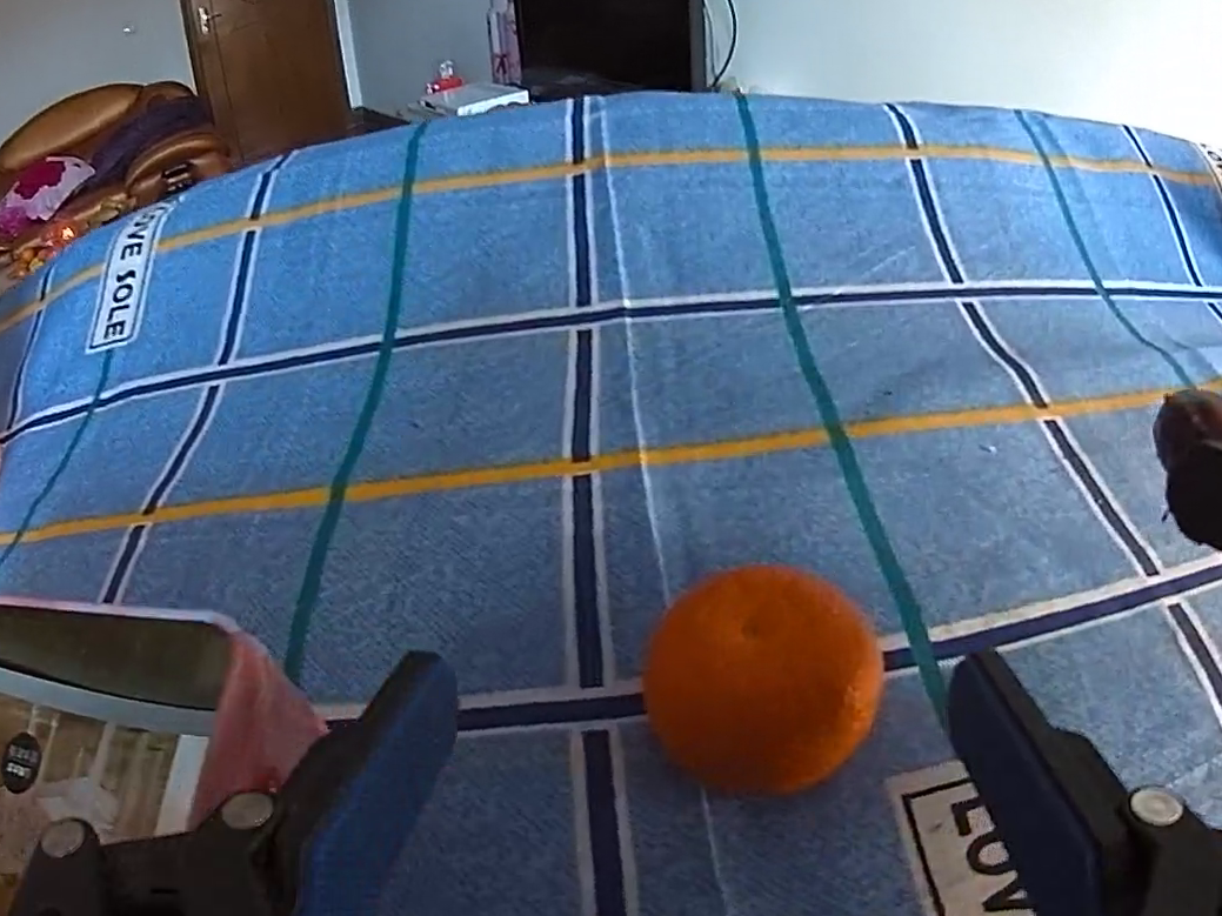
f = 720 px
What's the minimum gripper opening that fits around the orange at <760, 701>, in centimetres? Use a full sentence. The physical width of the orange at <760, 701> comes out to 4.5 cm.
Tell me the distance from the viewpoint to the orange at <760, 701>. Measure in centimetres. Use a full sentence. The orange at <760, 701> has a depth from the camera of 11.9 cm.
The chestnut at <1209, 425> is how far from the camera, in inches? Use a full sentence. The depth of the chestnut at <1209, 425> is 4.5 in.
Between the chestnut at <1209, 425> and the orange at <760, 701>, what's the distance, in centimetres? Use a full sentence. Between the chestnut at <1209, 425> and the orange at <760, 701>, the distance is 10.1 cm.
